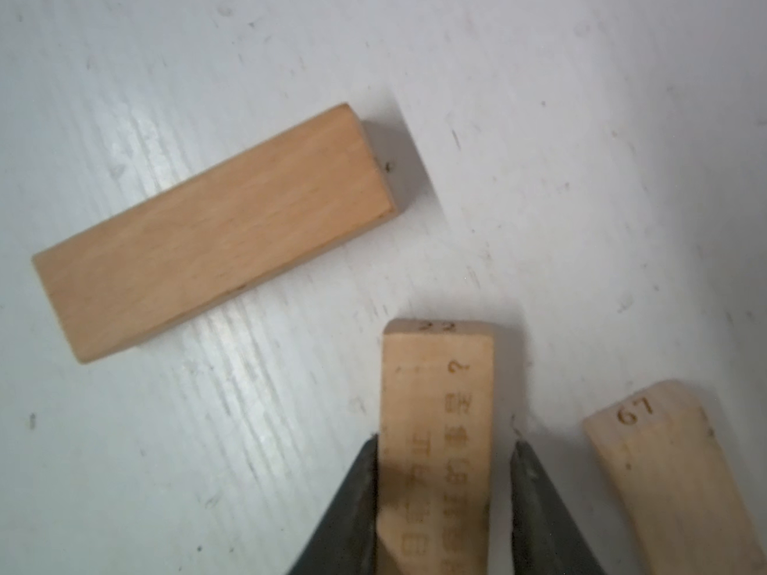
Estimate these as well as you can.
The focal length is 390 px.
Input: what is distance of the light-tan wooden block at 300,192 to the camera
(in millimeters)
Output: The light-tan wooden block at 300,192 lies at roughly 82mm from the camera.
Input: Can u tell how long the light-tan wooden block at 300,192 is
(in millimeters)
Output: The maximum extent of the light-tan wooden block at 300,192 is roughly 73mm.
